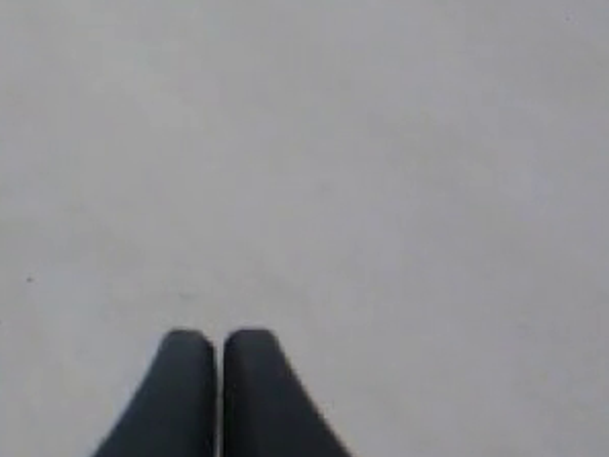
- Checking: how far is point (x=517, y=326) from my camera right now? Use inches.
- 13.7 inches
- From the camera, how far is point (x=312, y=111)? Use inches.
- 17.7 inches
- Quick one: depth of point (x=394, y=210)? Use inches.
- 15.5 inches
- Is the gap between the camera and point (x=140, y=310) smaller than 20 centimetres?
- nope
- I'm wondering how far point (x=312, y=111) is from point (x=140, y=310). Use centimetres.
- 14.7 centimetres
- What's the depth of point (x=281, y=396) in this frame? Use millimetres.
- 100 millimetres
